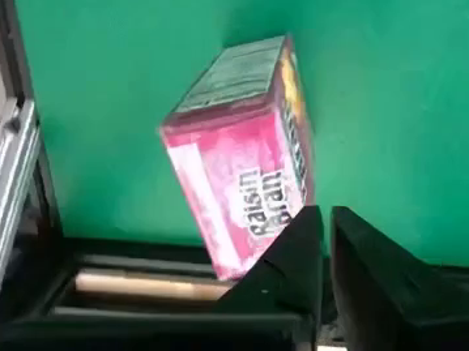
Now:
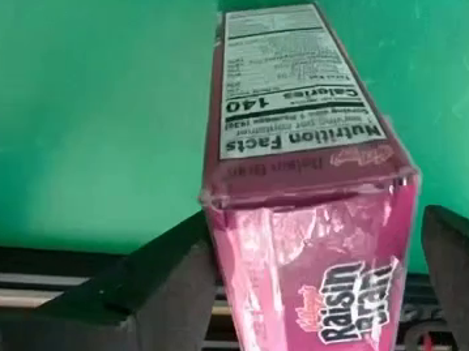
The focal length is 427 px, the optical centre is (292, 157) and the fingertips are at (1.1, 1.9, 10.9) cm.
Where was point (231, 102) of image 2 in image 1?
[197, 89]
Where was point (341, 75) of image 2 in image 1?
[264, 69]
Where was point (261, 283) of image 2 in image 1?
[202, 186]
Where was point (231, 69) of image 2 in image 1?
[208, 75]
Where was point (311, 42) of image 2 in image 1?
[261, 55]
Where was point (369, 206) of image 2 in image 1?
[251, 128]
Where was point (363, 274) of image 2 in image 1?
[261, 178]
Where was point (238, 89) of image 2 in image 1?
[205, 83]
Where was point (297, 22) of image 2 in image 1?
[264, 47]
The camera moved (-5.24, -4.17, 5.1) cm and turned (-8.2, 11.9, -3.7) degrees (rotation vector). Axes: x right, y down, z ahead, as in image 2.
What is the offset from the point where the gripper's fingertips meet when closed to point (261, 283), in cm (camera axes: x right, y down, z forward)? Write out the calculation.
In image 1: (202, 186)
Lens distortion: small
Without the rotation = (202, 186) rotated by (8.2, -11.9, 3.7) degrees = (104, 115)
Disparity in y = 115 - 283 = -168 px
Pixels from centre = 115 - 157 = -42 px
Depth = (focal length × move down - pixels from centre × move ahead) / disparity = (427 × (-4.17) - (-42) × 5.1) / (-168) = (-1780.59 - (-214.2)) / (-168) = -1566.39 / (-168) = 9.3 cm
Right of the camera = (x - centre x) × depth / focal length = (261 - 292) × 9.3 / 427 = -0.7 cm
Down from the camera = (y - centre y) × depth / focal length = (283 - 157) × 9.3 / 427 = 2.7 cm
Offset = (right, down, depth) - fingertips = (-0.7, 2.7, 9.3) - (1.1, 1.9, 10.9) = (-1.8, 0.8, -1.6) cm
Would closing now pinch that exact spot? yes
